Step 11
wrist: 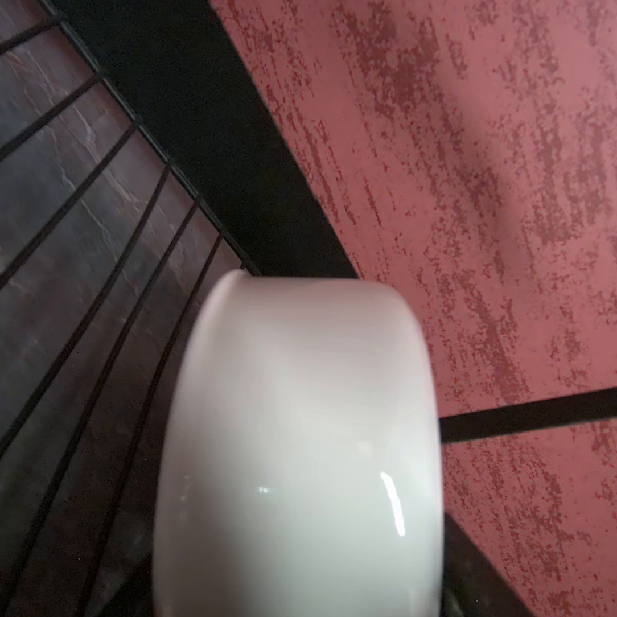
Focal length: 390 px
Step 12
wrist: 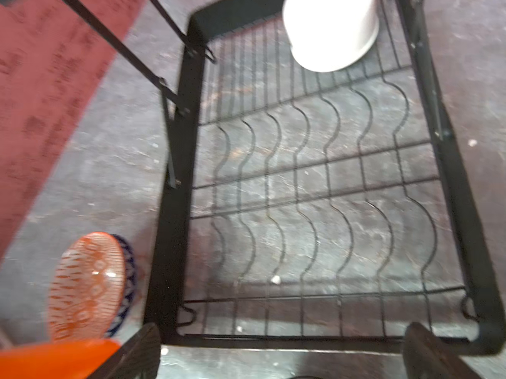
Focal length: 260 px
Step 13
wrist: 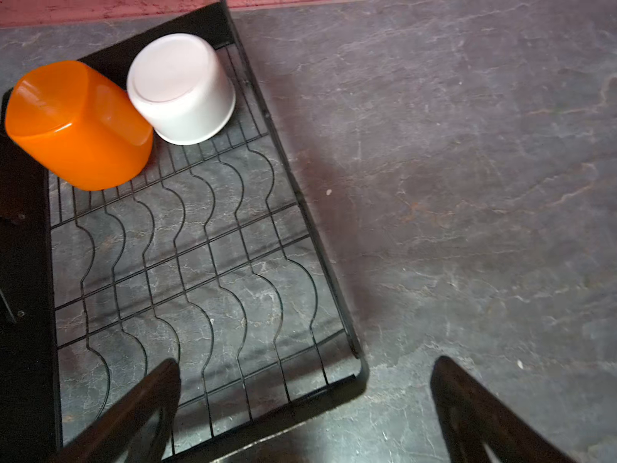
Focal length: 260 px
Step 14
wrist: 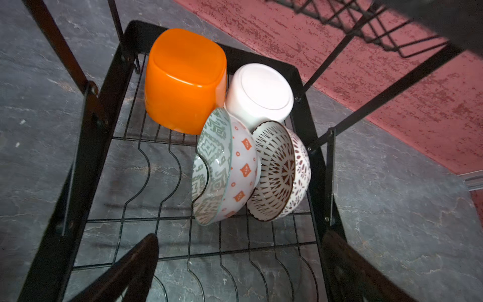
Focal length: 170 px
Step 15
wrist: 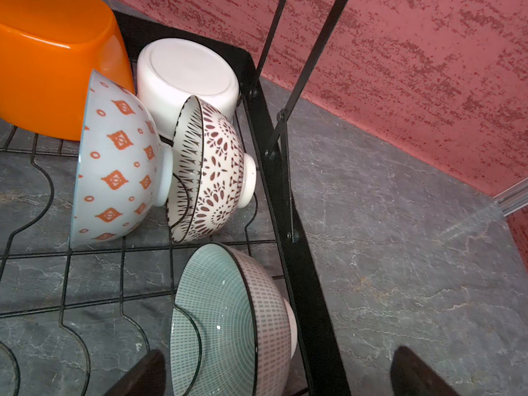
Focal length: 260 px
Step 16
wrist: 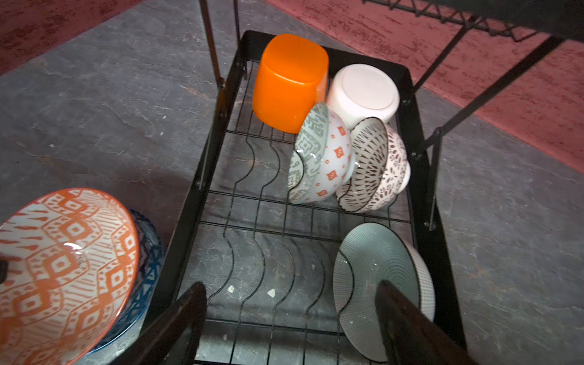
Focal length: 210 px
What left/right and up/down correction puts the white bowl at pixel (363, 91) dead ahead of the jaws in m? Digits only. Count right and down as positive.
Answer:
0.112, -0.057
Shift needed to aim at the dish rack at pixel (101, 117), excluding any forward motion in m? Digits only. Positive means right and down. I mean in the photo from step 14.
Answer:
-0.138, -0.034
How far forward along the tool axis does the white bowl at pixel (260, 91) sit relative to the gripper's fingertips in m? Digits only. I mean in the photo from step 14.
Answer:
0.194
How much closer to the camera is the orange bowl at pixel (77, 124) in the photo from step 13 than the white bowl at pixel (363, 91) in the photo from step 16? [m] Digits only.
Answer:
0.056
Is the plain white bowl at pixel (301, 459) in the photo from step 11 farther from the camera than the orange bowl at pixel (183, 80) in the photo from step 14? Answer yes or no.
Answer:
no
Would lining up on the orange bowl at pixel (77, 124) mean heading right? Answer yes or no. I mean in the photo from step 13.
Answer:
no
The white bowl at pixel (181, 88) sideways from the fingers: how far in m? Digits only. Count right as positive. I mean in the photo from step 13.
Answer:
-0.120
